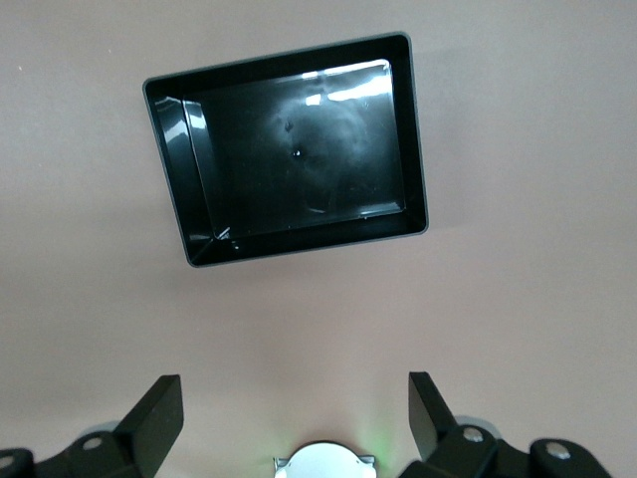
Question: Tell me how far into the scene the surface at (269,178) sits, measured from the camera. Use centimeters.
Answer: 58.4 cm

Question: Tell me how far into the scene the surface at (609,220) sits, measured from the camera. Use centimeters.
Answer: 58.1 cm

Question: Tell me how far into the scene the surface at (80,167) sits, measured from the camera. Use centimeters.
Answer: 58.4 cm

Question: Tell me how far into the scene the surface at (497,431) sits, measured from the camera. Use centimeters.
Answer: 68.7 cm

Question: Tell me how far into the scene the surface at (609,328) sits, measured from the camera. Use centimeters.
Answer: 62.8 cm

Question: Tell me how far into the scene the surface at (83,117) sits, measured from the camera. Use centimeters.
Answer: 56.3 cm

